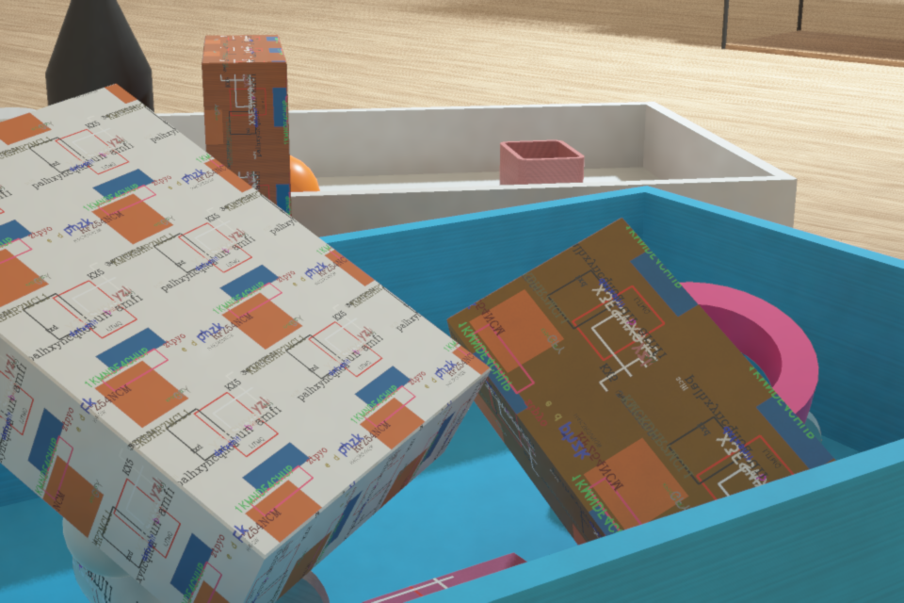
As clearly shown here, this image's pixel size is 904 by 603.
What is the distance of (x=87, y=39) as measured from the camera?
3.161 ft

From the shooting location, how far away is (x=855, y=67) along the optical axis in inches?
92.42

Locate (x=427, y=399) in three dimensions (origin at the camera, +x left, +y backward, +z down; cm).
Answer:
(1.0, -54.3, 3.9)

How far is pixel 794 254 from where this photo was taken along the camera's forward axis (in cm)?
82.3

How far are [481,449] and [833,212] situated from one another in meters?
0.696

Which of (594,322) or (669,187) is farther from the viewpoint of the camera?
(669,187)

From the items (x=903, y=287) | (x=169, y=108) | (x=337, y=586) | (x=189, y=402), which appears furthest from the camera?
(x=169, y=108)

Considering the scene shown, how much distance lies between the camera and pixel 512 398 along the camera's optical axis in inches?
22.80

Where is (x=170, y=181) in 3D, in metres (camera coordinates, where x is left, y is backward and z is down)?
(0.121, -0.584, -0.052)

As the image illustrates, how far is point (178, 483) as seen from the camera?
45.9 cm

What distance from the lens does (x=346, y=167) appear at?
4.909ft

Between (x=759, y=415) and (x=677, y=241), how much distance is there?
0.359 m

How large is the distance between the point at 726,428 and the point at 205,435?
0.705ft

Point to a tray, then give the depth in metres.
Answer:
(540, 168), 1.364 metres

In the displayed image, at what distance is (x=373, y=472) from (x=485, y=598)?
0.104 m

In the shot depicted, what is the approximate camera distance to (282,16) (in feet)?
10.048

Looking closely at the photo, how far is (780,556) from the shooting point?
1.594ft
